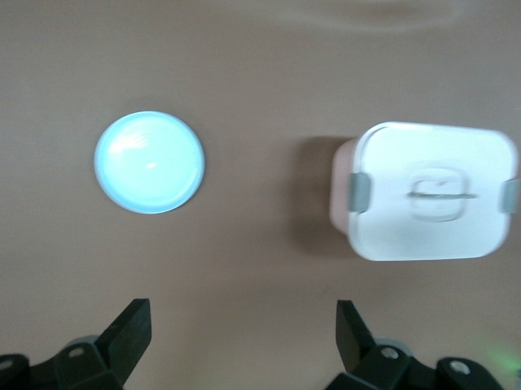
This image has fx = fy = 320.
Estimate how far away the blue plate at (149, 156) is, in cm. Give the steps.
Real size ≈ 19.1 cm
Opposite edges: (94, 162), (203, 162)
Size in the image = 203 - 94 = 109 px
Depth = focal length · real size / size in the image = 320 · 19.1 / 109 = 56.1 cm
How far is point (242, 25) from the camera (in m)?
0.595
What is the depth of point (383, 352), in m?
0.105
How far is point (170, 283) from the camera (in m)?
0.623
